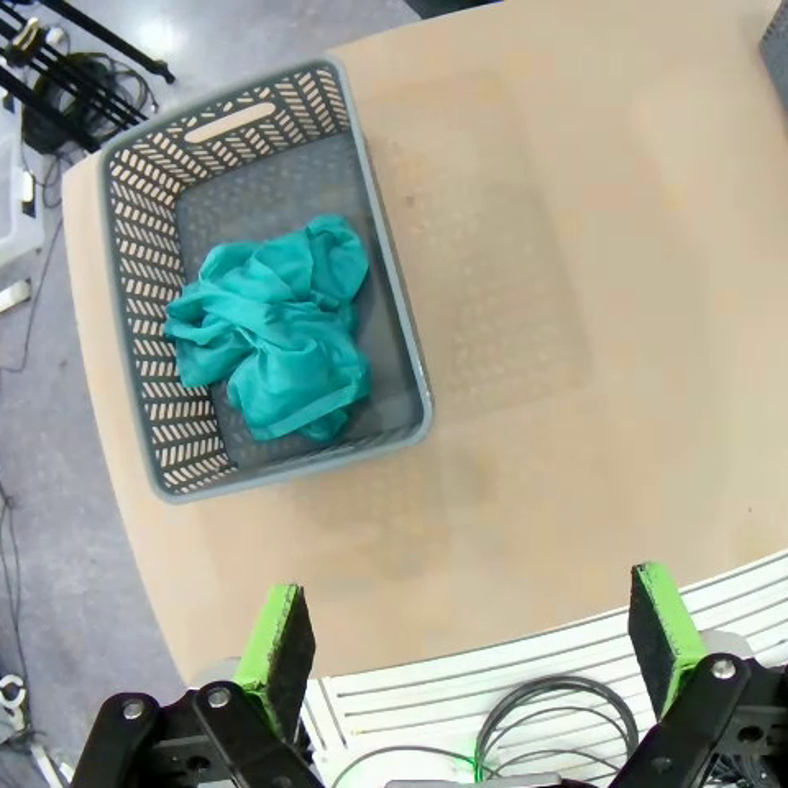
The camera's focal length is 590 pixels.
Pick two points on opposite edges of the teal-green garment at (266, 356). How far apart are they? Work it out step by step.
Real size ≈ 16.4 cm
Endpoints: (266, 240), (266, 440)
Apparent size = 440 - 240 = 200 px
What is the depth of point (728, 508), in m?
0.50
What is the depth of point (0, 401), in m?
1.46
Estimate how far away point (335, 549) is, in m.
0.53
